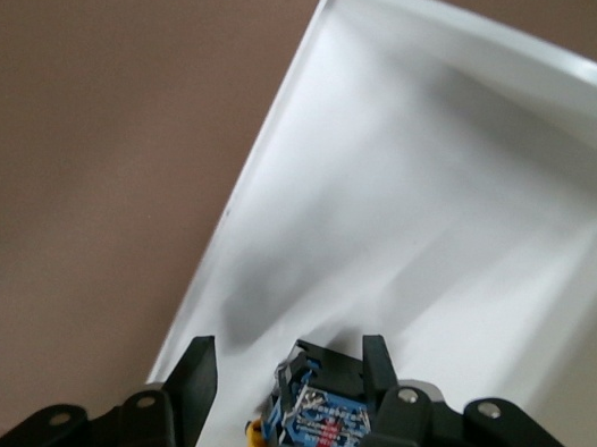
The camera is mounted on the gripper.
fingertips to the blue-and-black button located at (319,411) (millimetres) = 22
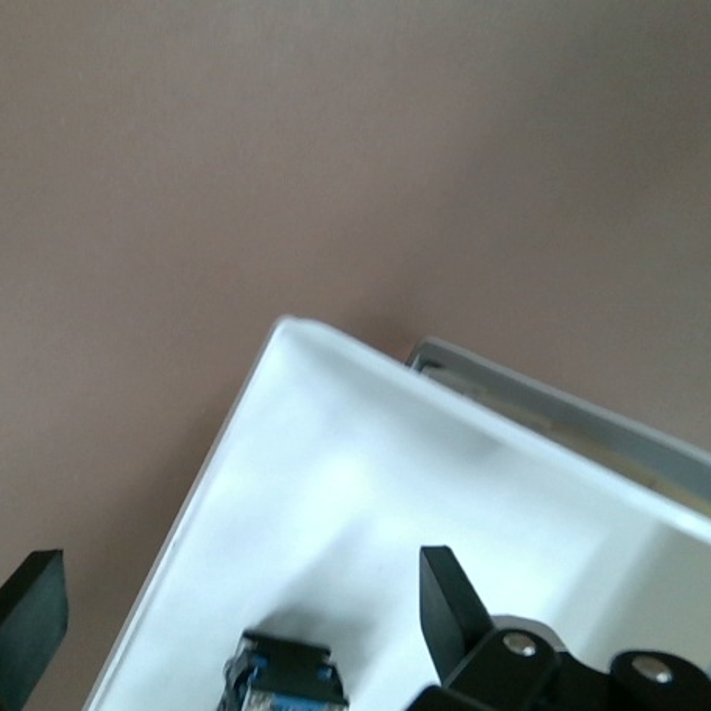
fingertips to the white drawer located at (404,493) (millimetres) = 70
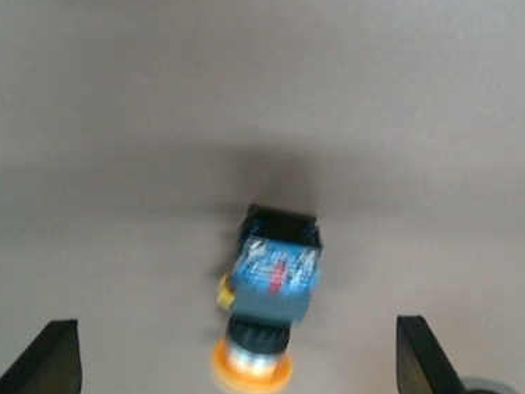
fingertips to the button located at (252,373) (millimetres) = 89
